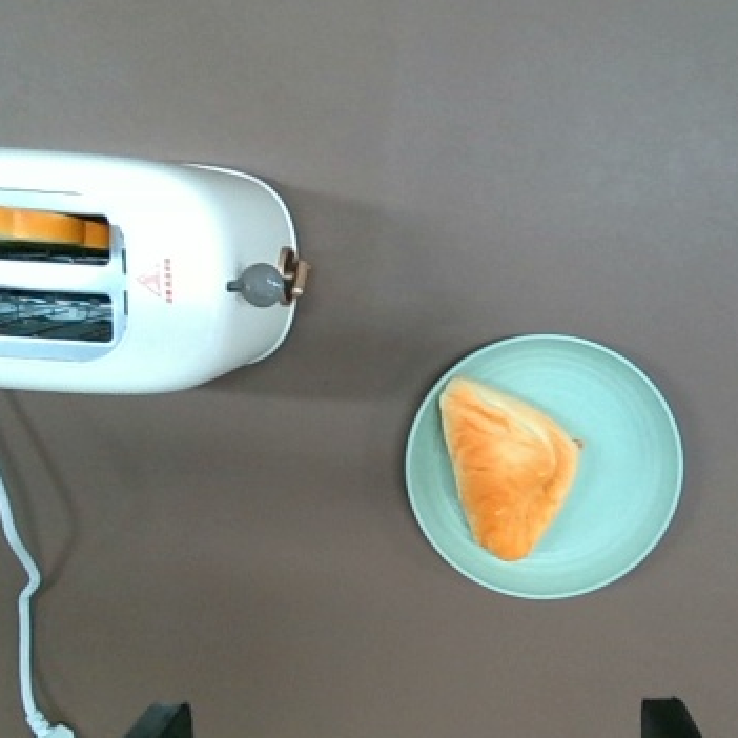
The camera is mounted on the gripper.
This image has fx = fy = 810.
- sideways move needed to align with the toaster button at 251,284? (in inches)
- left by 4.5 in
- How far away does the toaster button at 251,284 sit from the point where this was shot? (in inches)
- 17.5 in
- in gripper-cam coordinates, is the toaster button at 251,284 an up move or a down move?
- up
